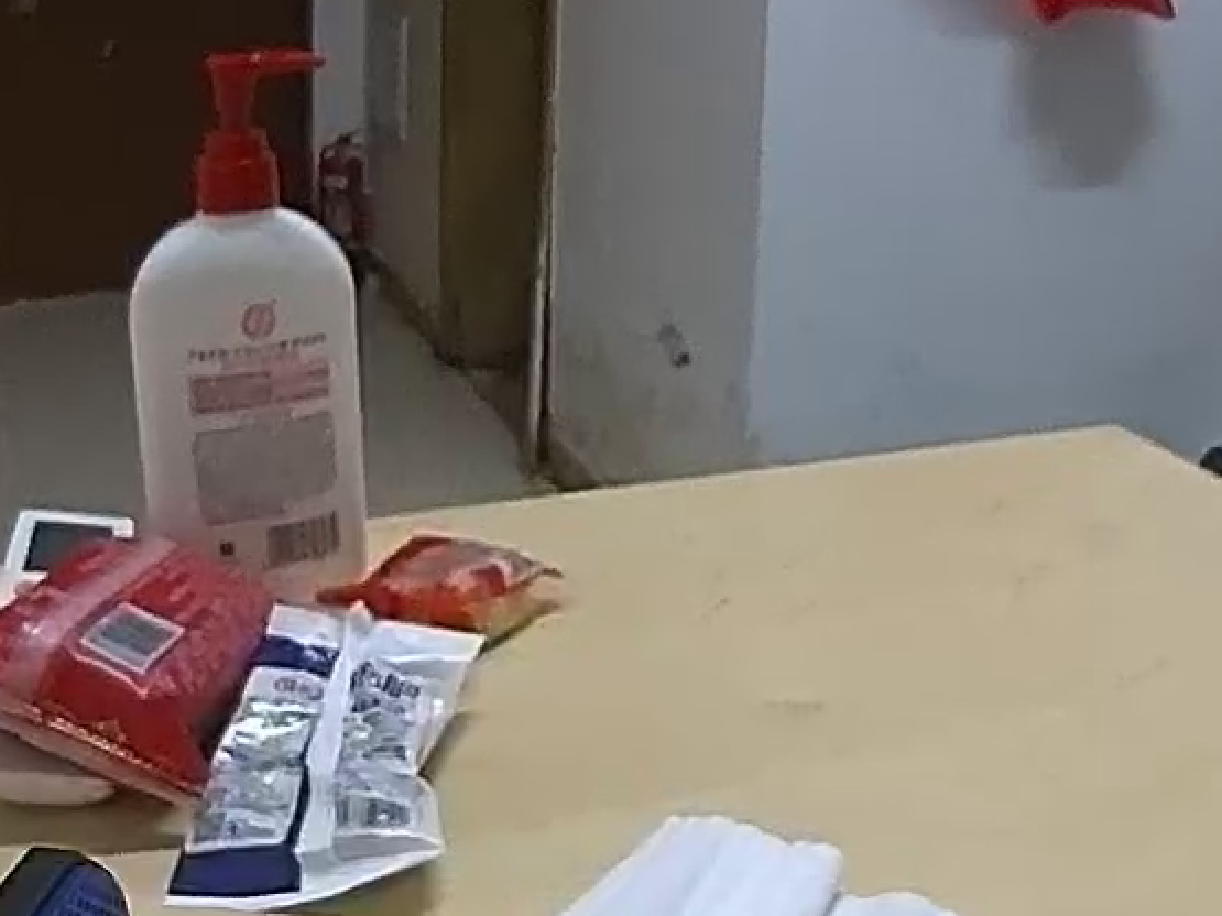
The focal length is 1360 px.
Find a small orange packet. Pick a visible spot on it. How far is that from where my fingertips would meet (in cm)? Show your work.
Where the fingertips would meet: pixel (690, 820), depth ≈ 13.1 cm
Small orange packet: pixel (445, 580), depth ≈ 44.9 cm
Forward = object depth - fingertip depth = 44.9 - 13.1 = 31.8 cm
Right of the fingertips ≈ -8.2 cm
Down from the fingertips ≈ 0.3 cm
Total distance = √(forward² + right² + down²) = √(31.8² + (-8.2)² + 0.3²) = 32.8 cm
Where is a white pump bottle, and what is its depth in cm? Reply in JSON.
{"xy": [247, 366], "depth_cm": 43.7}
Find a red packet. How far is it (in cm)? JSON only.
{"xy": [93, 652], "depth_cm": 34.7}
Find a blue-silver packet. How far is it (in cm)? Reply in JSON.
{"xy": [324, 762], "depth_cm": 36.0}
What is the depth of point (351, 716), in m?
0.380
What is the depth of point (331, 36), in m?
3.876
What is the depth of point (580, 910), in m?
0.333
